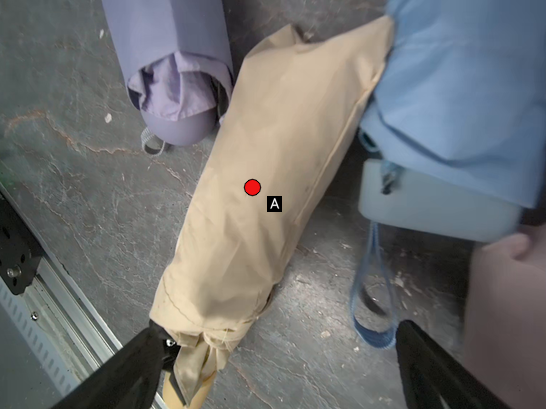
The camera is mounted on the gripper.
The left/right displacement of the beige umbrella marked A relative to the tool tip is 10 mm left.
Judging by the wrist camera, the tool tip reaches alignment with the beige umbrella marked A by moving up.
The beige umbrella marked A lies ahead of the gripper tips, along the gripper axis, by 31 mm.
